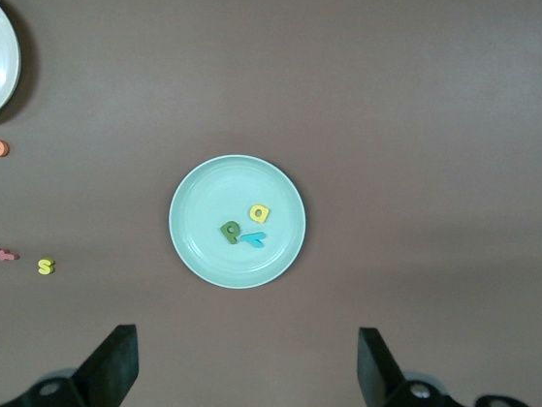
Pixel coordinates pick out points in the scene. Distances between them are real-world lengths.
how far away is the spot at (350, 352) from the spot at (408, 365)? 9.5 centimetres
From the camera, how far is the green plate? 57.5 centimetres
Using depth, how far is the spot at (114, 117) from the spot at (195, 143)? 12.6 centimetres
